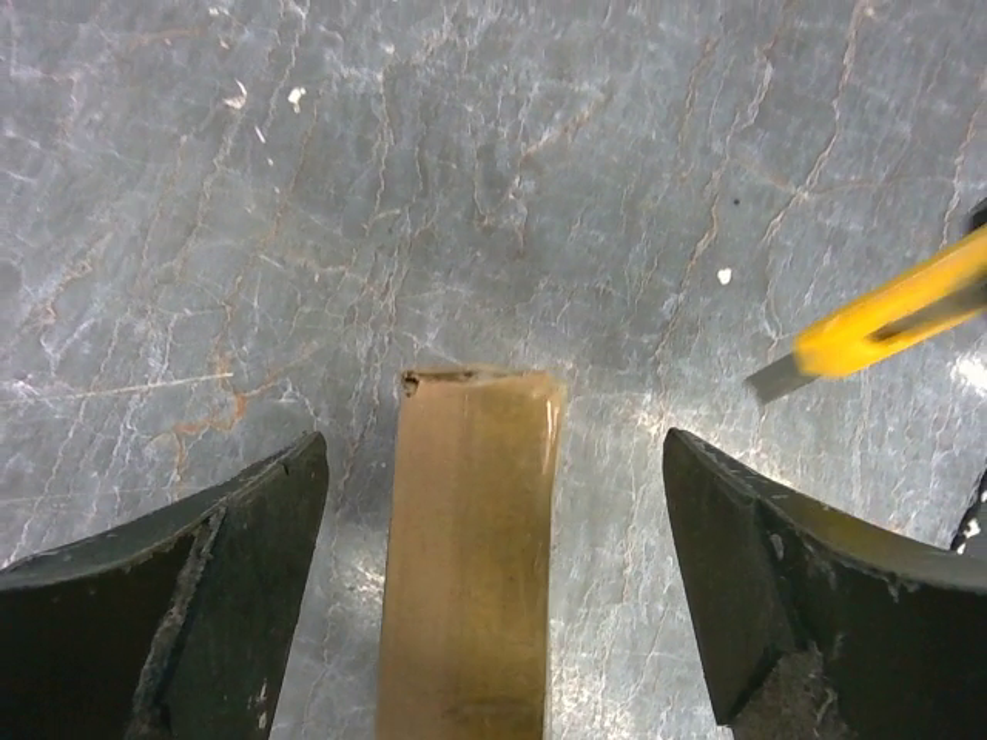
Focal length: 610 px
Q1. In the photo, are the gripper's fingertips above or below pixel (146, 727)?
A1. above

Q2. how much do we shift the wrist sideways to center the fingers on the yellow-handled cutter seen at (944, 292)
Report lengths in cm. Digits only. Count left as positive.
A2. -9.5

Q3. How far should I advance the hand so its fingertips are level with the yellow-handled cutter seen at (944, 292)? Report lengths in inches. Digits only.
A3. 0.5

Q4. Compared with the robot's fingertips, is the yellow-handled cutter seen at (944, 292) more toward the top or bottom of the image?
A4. top

